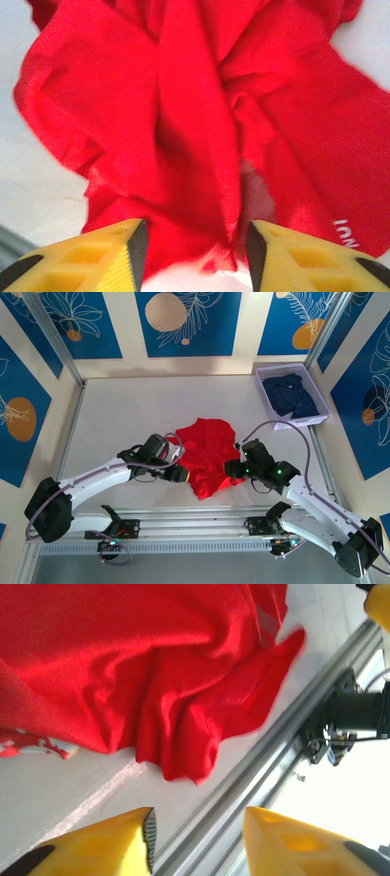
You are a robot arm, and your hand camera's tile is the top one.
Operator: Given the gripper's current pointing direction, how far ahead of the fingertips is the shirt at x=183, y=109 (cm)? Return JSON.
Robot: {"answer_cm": 10.2}
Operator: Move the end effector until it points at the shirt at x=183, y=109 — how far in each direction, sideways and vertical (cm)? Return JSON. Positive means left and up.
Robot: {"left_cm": 1.0, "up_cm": 1.6}
